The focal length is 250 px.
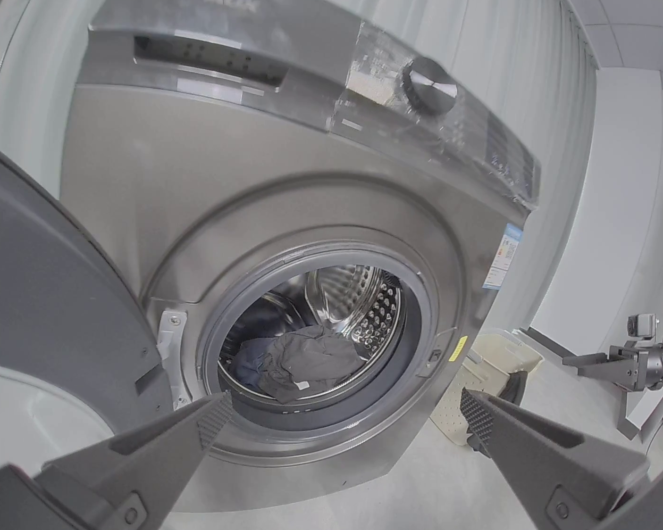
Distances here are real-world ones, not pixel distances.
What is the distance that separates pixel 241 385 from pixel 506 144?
1.727 ft

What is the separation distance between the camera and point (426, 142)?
217mm

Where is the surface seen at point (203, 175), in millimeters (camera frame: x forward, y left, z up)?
(169, 98, 69)

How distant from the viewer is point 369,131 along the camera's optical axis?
19.7 cm

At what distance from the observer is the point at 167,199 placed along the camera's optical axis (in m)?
0.17

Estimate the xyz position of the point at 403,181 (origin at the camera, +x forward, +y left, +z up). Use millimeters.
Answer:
(229, -70, 83)

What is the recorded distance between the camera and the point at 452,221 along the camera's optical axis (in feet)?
0.90

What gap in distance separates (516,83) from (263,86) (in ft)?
4.83

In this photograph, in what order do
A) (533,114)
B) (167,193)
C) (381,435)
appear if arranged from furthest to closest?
1. (533,114)
2. (381,435)
3. (167,193)

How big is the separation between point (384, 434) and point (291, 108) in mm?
536

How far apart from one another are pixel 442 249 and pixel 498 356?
3.050 ft

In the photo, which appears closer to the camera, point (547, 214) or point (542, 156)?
point (542, 156)

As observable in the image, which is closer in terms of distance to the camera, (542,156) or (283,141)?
(283,141)

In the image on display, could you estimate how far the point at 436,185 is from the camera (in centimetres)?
24.3

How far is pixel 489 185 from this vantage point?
0.893ft

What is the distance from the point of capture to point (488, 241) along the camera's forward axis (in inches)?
12.35

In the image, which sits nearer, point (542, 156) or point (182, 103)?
point (182, 103)

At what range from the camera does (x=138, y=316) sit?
0.470 ft

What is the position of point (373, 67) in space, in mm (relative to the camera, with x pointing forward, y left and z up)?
(173, -35, 170)

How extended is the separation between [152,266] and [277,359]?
0.31 metres

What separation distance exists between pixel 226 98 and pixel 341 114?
9.1 centimetres

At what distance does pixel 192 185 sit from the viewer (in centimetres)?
16.9

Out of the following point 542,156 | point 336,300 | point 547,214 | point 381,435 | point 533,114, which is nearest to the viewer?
point 381,435
